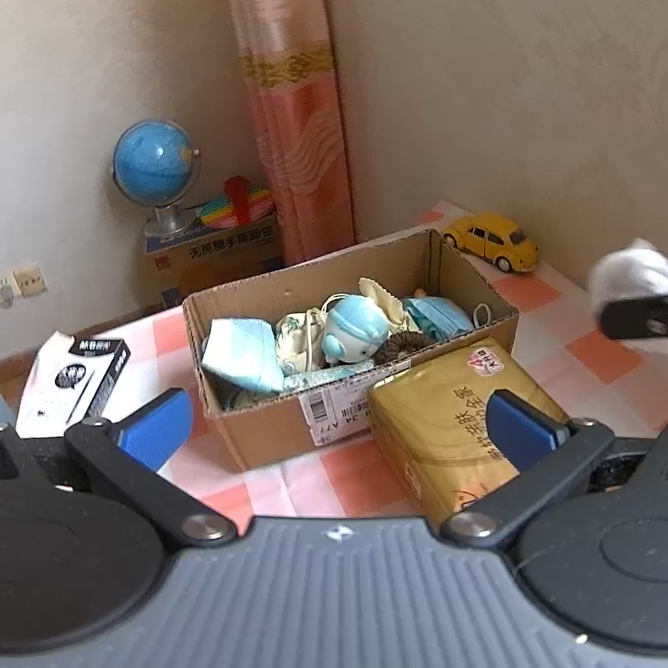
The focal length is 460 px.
The segment joining the light blue plush toy located at (355, 328) and the cardboard box located at (274, 430) has a length of 9.2 centimetres.
To fit around the light blue plush toy located at (355, 328), the fingers should spread 5.2 centimetres.
Checking the blue face mask located at (436, 317) against the yellow toy car, the farther from the camera turns out to be the yellow toy car.
The light blue plush toy located at (355, 328) has a depth from the camera of 32.1 centimetres.
